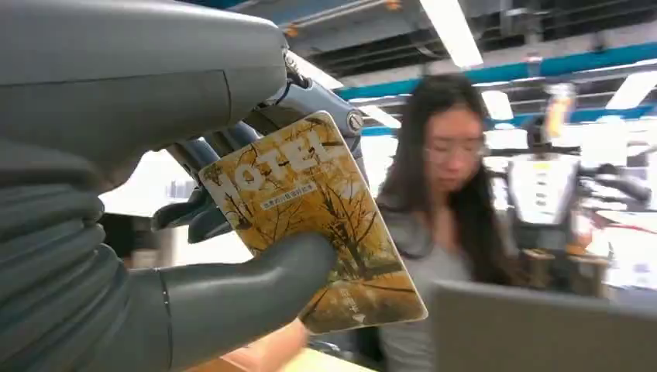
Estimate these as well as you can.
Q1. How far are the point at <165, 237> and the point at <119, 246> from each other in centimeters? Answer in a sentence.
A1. I'd say 9.2 cm.

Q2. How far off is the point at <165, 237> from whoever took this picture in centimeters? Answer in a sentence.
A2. The depth is 76.9 cm.

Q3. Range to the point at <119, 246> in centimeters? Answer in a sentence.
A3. I'd say 70.8 cm.

